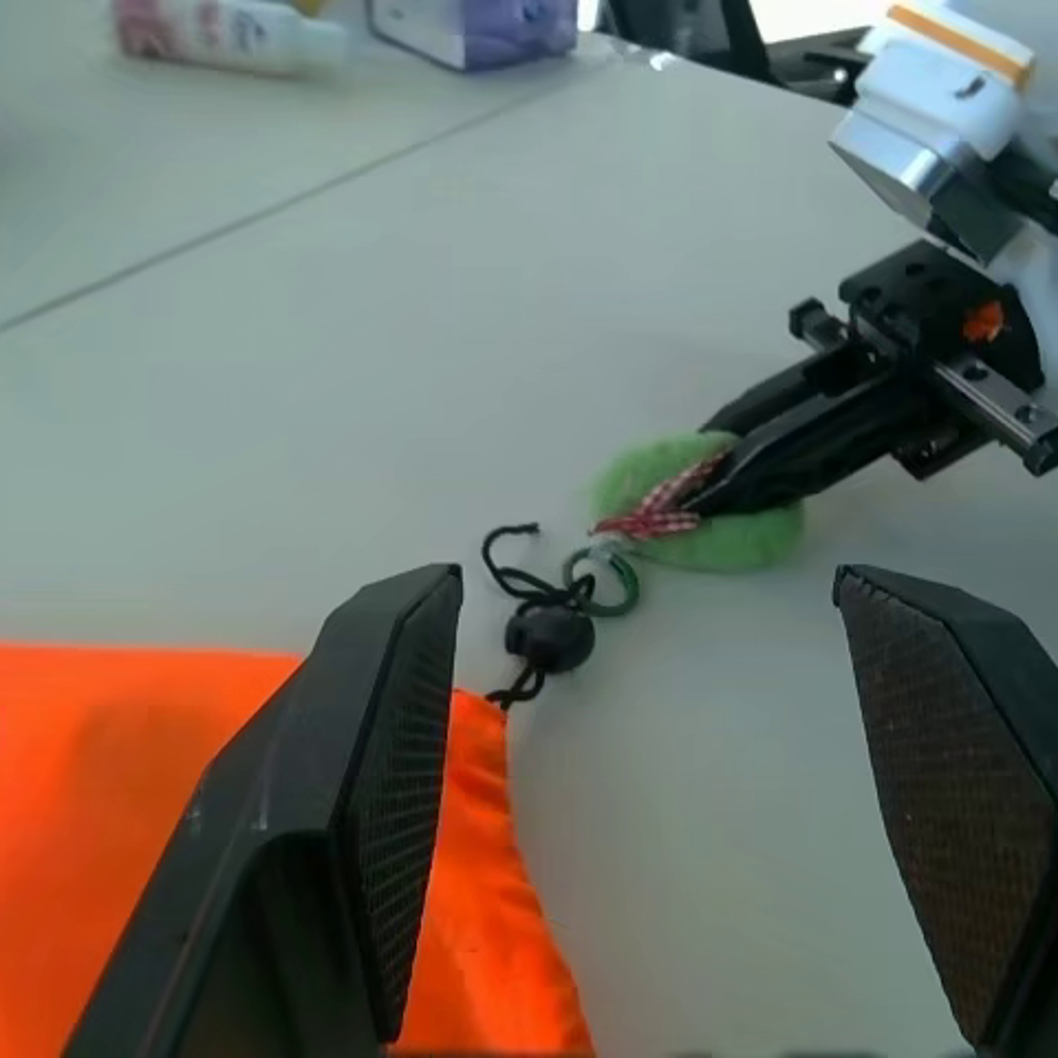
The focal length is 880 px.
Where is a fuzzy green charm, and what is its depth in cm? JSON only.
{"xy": [730, 541], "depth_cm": 25.0}
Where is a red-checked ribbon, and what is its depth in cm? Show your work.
Location: (655, 519)
Endpoints: (654, 485), (680, 532)
Size in the image = √((680 - 654)² + (532 - 485)²) = 54 px
Real size ≈ 1.5 cm
Distance from the camera = focal length × real size / size in the image = 880 × 1.5 / 54 = 24.4 cm
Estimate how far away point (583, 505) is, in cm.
26.0
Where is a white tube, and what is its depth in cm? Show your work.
Location: (303, 49)
Endpoints: (117, 37), (347, 37)
Size in the image = 347 - 117 = 230 px
Real size ≈ 13.1 cm
Distance from the camera = focal length × real size / size in the image = 880 × 13.1 / 230 = 50.1 cm
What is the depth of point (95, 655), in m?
0.17
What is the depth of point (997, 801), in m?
0.07
